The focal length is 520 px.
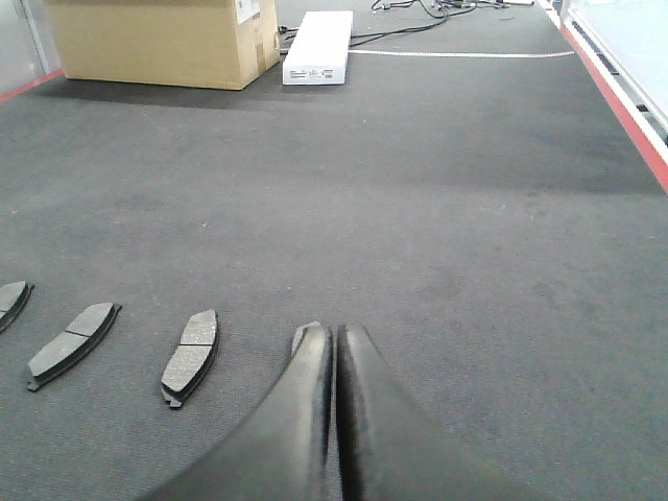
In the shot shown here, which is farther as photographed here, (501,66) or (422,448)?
(501,66)

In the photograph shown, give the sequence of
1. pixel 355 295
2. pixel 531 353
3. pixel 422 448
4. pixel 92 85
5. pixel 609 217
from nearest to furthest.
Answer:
pixel 422 448, pixel 531 353, pixel 355 295, pixel 609 217, pixel 92 85

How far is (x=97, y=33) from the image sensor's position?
1147 mm

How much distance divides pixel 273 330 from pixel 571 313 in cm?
29.5

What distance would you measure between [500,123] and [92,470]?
0.82 m

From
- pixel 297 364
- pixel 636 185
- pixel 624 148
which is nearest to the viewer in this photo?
pixel 297 364

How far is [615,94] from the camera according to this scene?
3.401 feet

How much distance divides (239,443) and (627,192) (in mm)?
769

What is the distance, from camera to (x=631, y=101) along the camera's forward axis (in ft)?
3.30

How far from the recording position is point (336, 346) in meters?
0.12

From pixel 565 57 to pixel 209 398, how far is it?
1.18 meters

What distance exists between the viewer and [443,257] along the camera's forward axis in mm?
603

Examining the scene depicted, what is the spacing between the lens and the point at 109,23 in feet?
3.70

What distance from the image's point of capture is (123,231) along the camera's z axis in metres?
0.67

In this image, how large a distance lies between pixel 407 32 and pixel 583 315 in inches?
48.40

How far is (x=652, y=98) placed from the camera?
3.005 ft

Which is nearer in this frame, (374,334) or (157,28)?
(374,334)

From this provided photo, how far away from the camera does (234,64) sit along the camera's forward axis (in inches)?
43.41

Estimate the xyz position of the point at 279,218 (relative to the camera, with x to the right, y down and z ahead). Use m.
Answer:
(-0.073, -0.019, 0.687)

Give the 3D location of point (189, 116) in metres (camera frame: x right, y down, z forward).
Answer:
(-0.283, -0.230, 1.018)

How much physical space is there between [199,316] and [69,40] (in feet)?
3.14

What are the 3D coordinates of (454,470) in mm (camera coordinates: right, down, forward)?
(16, 31, 67)

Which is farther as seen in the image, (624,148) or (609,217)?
(624,148)
